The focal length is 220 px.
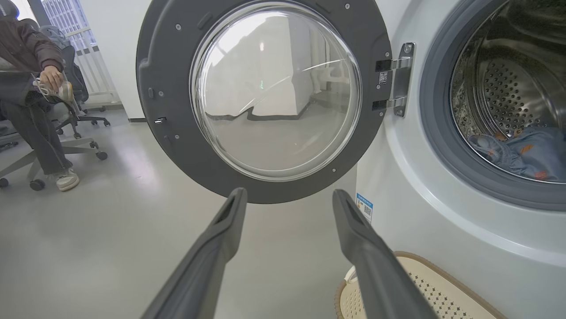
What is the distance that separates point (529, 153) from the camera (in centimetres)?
36.8

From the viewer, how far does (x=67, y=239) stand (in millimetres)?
731

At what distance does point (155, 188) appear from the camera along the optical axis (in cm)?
96.9

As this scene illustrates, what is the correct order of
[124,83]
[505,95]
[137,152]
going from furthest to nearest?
[124,83]
[137,152]
[505,95]

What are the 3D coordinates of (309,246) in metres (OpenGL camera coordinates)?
(0.075, -0.250, -0.636)

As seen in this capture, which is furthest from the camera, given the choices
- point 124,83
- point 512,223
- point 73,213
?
point 124,83

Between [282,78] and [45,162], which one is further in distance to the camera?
[45,162]

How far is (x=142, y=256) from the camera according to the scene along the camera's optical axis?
649 millimetres

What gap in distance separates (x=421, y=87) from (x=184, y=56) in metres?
0.406

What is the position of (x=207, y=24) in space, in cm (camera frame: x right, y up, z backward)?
(-11.2, 20.1, -31.2)

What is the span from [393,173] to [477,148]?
0.158m

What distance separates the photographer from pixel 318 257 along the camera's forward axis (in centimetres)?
60.1

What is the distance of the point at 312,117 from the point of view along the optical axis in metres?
0.385

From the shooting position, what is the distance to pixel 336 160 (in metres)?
0.453

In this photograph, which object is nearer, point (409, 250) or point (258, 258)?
point (409, 250)

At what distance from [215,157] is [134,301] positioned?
1.491 feet

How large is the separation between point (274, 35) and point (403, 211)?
0.449m

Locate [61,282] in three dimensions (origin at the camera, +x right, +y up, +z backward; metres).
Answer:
(-0.647, -0.350, -0.591)

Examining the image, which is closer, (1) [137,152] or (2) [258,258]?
(2) [258,258]

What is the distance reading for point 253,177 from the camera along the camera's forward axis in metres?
0.426

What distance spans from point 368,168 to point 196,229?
0.581 m

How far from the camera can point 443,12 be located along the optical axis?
0.313m

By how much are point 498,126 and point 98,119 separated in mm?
2494
